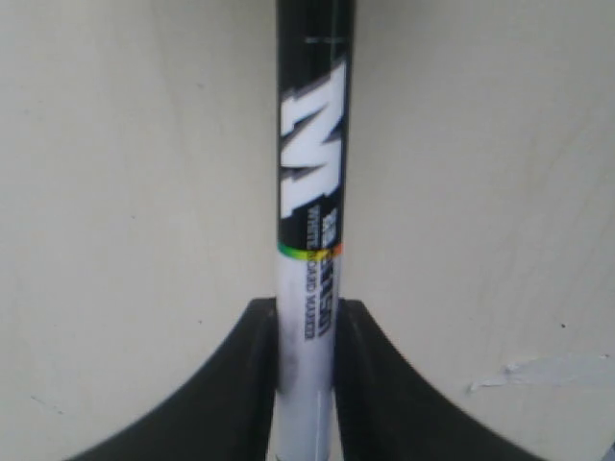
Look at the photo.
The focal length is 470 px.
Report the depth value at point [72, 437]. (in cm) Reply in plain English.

Point [72, 437] lies at roughly 24 cm from the camera.

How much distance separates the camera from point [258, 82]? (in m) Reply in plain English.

In this image, the depth of point [258, 82] is roughly 0.13 m.

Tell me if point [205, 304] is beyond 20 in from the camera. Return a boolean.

false

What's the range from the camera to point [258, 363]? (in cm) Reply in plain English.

The distance from the camera to point [258, 363] is 8 cm.

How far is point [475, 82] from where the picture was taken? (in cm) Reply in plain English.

Measured from the camera, point [475, 82] is 13 cm away.

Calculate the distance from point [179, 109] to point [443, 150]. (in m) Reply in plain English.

Measured in 3D, the distance from point [179, 109] to point [443, 150] is 0.08 m.

